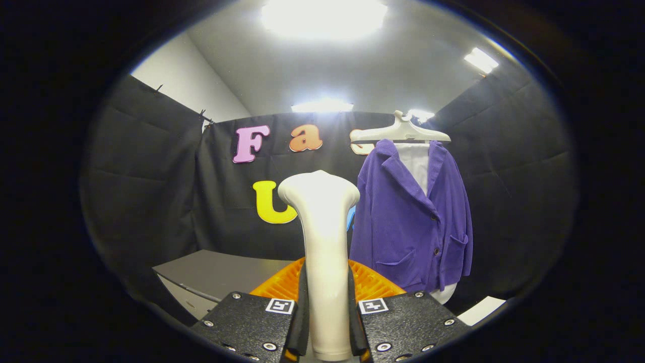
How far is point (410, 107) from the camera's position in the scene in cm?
238.2

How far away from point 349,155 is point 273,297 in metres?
1.081

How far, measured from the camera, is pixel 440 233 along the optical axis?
15.04 inches

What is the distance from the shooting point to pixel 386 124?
1178 millimetres

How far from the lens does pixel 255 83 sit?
162.4 centimetres

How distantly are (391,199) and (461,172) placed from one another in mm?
763

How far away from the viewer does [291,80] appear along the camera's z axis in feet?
5.692

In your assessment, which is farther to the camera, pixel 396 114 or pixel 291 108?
pixel 291 108

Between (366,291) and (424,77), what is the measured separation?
274.4cm

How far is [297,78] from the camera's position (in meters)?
1.710

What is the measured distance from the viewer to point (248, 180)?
3.116 feet

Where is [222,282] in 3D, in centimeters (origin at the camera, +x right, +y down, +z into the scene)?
(-26.7, 27.5, 28.9)

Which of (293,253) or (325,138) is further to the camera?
(325,138)

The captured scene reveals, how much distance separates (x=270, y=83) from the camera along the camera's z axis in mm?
1700

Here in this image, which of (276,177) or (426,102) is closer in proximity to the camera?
(276,177)

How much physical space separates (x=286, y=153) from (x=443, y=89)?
2.718 meters

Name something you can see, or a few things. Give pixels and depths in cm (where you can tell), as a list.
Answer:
- white inner garment (416,162): 46.5 cm
- cream-white plastic garment steamer (325,242): 11.7 cm
- purple fleece jacket (415,217): 40.8 cm
- grey tabletop (221,273): 33.7 cm
- pale plastic hanger (400,132)

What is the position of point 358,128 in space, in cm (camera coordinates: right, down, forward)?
(22.5, -50.5, 114.3)
